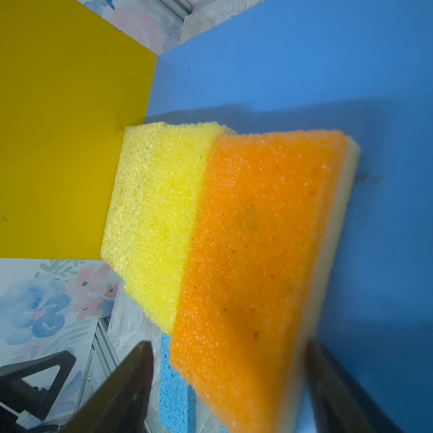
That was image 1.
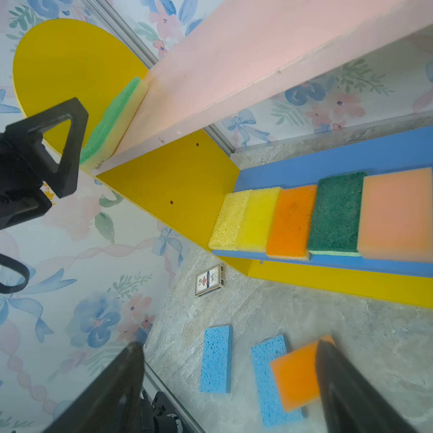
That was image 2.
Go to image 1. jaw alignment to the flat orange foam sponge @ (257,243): Right: 1.3 centimeters; up: 3.4 centimeters
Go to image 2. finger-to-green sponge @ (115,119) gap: 29.3 centimeters
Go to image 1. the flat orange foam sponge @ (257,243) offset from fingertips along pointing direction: 2.1 centimeters
